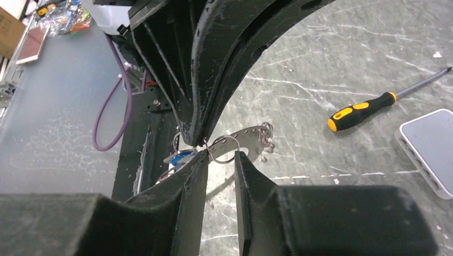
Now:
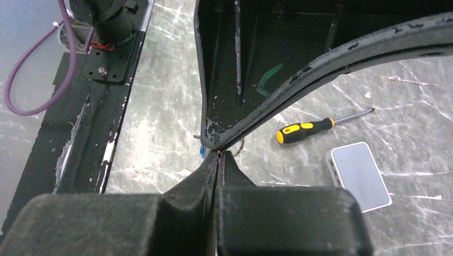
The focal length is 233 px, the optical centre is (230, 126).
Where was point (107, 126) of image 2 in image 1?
[167, 148]
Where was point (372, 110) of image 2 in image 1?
[448, 69]
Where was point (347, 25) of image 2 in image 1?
moved
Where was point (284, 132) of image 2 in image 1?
[335, 118]
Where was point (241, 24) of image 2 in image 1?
moved
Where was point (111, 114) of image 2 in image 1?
[169, 138]
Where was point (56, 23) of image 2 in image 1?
[120, 75]
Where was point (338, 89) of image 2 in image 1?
[394, 58]
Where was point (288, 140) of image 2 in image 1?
[341, 125]
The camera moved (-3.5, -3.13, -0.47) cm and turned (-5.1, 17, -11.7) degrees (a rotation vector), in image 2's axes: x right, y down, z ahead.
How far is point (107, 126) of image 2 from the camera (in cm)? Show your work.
Match in image 1: (167, 148)
Lens distortion: small
With the camera's turn undone = (167, 148) rotated by (5.1, -17, 11.7) degrees = (83, 106)
Disparity in x = 83 − 107 = -24 px
Pixels from centre = 83 − 230 = -147 px
Depth = (focal length × move right − pixels from centre × move ahead) / disparity = (233 × (-3.5) − (-147) × (-0.47)) / (-24) = (-815.5 − 69.09) / (-24) = -884.59 / (-24) = 36.9 cm
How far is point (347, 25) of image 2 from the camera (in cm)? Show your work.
Match in image 1: it moved, so can't triangulate
Estimated depth ≈ 7.9 cm
